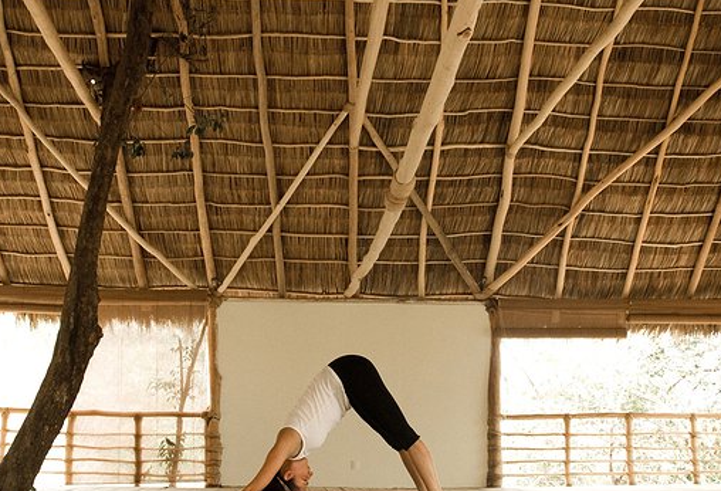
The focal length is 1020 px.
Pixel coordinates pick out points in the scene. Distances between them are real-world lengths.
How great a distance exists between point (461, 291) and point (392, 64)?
2.46 meters

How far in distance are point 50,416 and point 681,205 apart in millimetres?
6053

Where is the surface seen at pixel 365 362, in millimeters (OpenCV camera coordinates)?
(18, 439, 3852)

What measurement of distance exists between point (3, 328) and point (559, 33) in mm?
5880

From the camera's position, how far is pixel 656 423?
15015 mm

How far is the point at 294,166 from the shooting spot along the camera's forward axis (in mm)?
8935

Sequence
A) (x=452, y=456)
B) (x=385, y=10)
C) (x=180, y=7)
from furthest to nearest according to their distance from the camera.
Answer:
(x=452, y=456), (x=180, y=7), (x=385, y=10)

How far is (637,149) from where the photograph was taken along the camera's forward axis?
8883 mm

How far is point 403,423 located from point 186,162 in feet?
18.0

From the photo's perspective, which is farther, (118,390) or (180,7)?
(118,390)

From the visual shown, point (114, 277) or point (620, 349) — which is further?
point (620, 349)

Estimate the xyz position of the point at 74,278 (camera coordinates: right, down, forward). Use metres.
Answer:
(-1.65, 0.19, 5.86)

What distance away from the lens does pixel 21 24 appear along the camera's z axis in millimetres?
8008

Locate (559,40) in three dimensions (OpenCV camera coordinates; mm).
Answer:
(1604, -1652, 8263)

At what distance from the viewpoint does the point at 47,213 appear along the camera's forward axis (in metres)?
9.01

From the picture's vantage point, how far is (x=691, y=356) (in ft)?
46.3

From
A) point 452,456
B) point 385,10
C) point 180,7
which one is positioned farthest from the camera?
point 452,456

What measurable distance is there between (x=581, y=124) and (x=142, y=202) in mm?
3907

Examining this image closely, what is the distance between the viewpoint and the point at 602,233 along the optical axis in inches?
376

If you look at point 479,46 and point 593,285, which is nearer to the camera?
point 479,46

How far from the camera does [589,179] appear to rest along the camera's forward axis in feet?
30.1

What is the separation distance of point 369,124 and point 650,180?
2.60 meters

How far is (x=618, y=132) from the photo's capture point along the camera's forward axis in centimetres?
891
